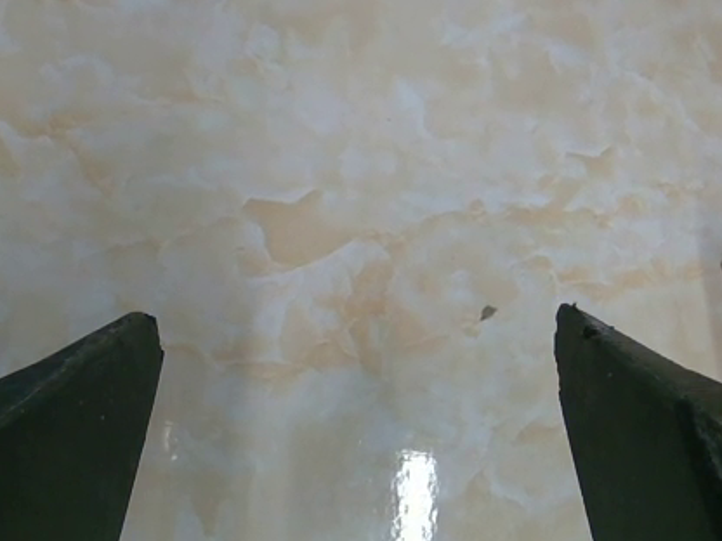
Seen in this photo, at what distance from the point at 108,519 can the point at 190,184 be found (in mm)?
149

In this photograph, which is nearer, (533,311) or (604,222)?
(533,311)

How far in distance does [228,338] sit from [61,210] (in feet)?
0.238

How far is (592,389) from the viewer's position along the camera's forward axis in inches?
4.91

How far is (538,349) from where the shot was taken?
0.917 ft

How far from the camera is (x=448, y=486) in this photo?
0.253m

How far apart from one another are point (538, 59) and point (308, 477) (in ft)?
0.703

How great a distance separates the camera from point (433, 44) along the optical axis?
299mm

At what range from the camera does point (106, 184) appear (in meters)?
0.238

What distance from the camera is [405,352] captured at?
260 millimetres

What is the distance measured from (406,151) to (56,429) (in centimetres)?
20.6

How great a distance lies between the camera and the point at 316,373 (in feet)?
0.810

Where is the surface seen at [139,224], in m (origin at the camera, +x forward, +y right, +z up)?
(0.238, -0.079, 0.016)

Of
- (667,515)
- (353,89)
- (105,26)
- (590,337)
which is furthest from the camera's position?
(353,89)

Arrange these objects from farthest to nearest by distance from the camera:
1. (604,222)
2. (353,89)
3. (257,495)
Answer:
(604,222) → (353,89) → (257,495)

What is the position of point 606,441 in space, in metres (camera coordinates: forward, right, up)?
(0.118, 0.042, -0.029)

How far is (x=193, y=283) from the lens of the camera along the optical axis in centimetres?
24.0

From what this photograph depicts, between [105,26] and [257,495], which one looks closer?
[257,495]

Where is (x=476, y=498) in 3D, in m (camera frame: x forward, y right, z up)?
(0.256, 0.043, -0.084)

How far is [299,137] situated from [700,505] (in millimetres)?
209

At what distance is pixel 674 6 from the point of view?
35.7 cm

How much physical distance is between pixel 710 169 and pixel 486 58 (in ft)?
0.422

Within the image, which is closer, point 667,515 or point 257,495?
point 667,515
